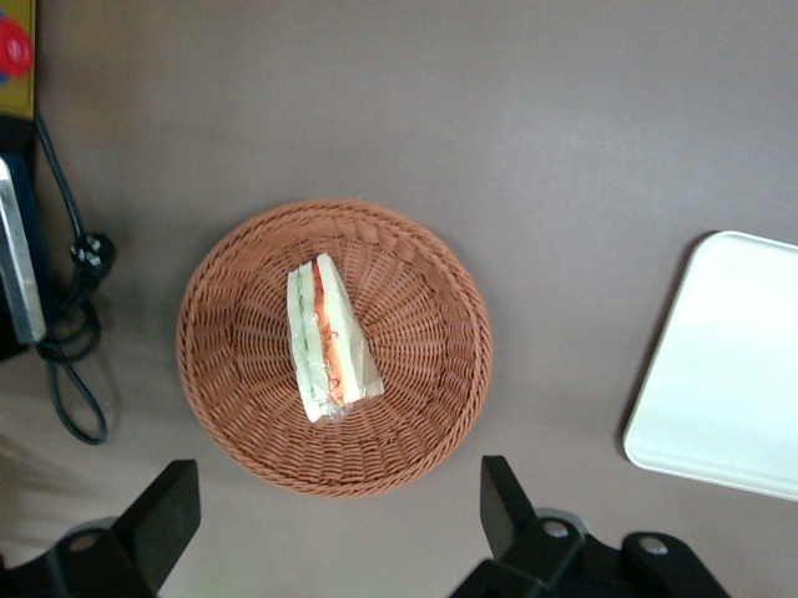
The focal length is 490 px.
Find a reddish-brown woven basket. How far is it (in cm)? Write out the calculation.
Pixel: (419, 308)
Opposite edges: (177, 347), (491, 347)
Size in pixels = 491 - 177 = 314 px
True size ≈ 28.9 cm
Distance from the camera = focal length * true size / size in pixels = 490 * 28.9 / 314 = 45.1 cm
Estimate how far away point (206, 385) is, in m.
0.465
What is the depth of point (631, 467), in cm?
53.9
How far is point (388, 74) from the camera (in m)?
0.440
